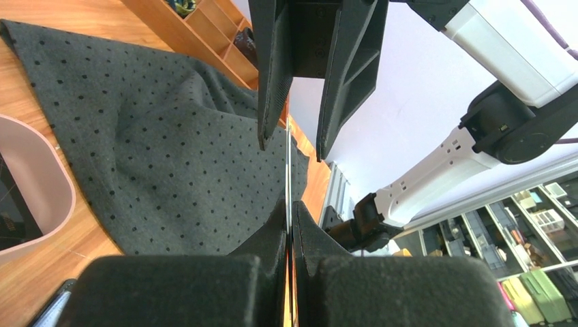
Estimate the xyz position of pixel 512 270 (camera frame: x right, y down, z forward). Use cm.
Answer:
(281.1, 134.0, 373.7)

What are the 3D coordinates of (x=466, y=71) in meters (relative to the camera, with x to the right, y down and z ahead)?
(0.412, -0.227, 0.697)

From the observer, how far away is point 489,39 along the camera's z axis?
0.895ft

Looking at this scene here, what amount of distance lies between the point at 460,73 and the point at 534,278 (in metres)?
3.99

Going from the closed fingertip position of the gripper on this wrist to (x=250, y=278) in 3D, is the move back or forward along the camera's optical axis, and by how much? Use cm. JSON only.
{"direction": "back", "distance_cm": 11.6}

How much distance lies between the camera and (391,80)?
2.442ft

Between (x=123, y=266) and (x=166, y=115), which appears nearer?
(x=123, y=266)

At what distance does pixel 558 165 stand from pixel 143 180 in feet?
3.00

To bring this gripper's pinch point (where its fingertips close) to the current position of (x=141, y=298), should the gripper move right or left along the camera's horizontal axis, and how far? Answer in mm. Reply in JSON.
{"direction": "left", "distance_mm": 16}

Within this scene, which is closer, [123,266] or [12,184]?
[123,266]

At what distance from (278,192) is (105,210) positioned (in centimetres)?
24.6

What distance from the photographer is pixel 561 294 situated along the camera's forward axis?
3.25 m

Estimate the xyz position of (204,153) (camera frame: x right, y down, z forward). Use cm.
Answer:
(-10.4, -1.5, 34.3)

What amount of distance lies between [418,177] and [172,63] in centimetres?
41.7

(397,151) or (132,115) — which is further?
(397,151)

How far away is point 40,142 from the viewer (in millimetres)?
224

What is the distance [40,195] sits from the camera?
0.23 m

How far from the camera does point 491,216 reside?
4413 mm

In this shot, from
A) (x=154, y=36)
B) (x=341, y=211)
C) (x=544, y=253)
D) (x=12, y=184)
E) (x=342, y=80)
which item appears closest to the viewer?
(x=342, y=80)

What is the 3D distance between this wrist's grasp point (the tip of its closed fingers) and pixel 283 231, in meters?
0.05

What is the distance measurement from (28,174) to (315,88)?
656 millimetres

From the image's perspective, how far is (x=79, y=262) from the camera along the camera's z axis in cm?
24.4

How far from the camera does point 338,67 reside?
0.14m

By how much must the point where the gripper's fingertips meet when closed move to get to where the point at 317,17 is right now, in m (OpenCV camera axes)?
(0.015, -0.109, 0.028)

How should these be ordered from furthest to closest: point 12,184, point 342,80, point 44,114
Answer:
point 44,114 → point 12,184 → point 342,80

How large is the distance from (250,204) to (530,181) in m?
0.75

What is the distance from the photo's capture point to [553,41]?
0.29 meters
